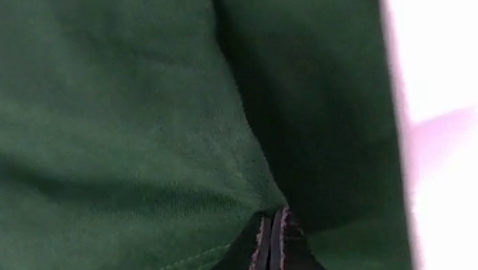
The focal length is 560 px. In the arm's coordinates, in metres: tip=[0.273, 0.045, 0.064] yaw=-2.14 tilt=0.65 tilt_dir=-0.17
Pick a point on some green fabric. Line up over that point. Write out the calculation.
Green fabric: pixel (111, 41)
Where the gripper would land: (309, 182)
Error right in the picture ~ -0.060 m
Error up in the picture ~ 0.045 m
Picture right, in the arm's axes = (cos(yaw), sin(yaw)) = (cos(-2.14), sin(-2.14)) = (-0.539, -0.842)
Picture up, in the arm's axes = (-sin(yaw), cos(yaw)) = (0.842, -0.539)
Move = error right * picture right + error up * picture up = -0.060 * (-0.539, -0.842) + 0.045 * (0.842, -0.539) = (0.070, 0.026) m
Goal = tip + move = (0.273, 0.045) + (0.070, 0.026) = (0.343, 0.071) m
Distance to move = sqrt(0.070**2 + 0.026**2) = 0.075 m
Lined up before the move (within 0.02 m)? 0.075 >= 0.02, so no
